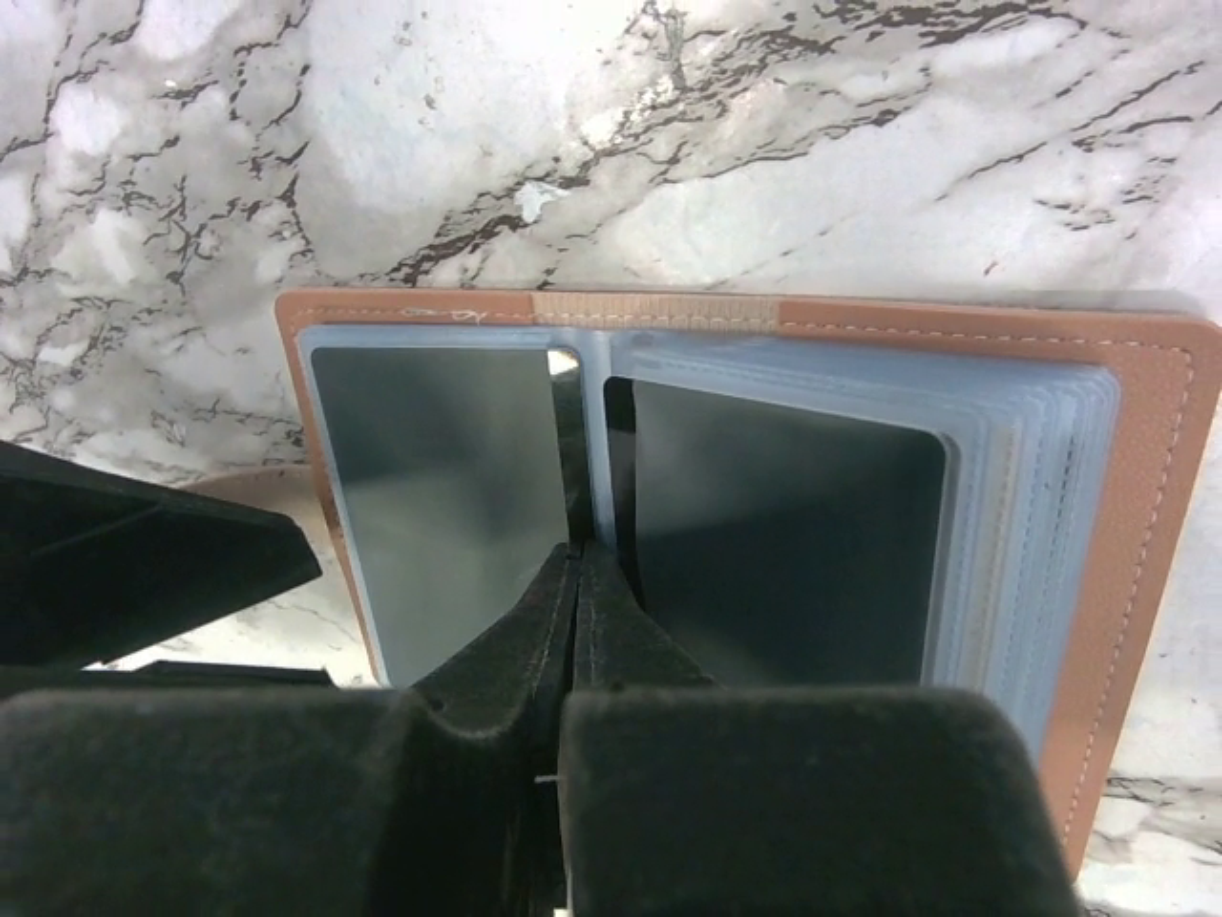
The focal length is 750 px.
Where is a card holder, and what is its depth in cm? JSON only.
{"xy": [1041, 434], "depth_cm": 10.0}
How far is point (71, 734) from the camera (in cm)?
3.2
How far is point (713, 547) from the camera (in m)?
0.130
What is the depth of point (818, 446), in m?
0.114
